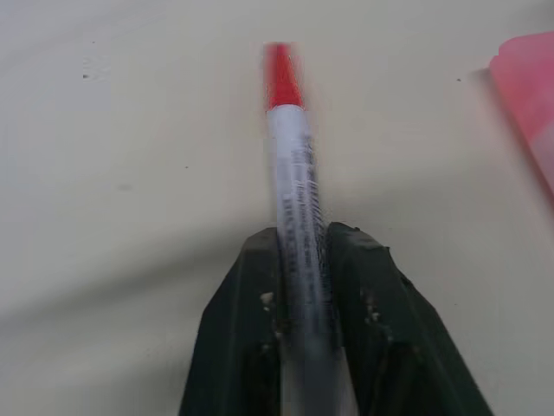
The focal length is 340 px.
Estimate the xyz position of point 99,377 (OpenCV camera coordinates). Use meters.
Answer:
(-0.046, 0.044, 0.088)

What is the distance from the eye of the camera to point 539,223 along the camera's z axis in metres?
0.099

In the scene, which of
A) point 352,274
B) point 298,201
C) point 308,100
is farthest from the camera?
point 308,100

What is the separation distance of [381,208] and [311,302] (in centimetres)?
3.5

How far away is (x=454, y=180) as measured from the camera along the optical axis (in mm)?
105

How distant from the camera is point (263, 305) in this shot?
0.065 metres

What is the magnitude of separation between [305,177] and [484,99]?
7.2cm

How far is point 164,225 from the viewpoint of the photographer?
10.5cm

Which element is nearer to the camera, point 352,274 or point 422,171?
point 352,274

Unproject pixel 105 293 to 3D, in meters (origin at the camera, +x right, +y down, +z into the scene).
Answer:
(-0.049, 0.024, 0.098)

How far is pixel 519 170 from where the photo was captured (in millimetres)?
106

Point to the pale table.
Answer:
[130, 129]

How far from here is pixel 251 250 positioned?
0.080 metres

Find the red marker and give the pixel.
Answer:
(293,173)

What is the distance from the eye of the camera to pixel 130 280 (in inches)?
3.90

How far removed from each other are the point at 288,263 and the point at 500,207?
0.219 ft

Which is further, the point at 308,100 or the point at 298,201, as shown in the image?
the point at 308,100

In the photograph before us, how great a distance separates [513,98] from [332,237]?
0.082 metres

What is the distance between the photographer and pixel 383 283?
0.068 m

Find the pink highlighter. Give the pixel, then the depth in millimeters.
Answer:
(529,95), 107 millimeters
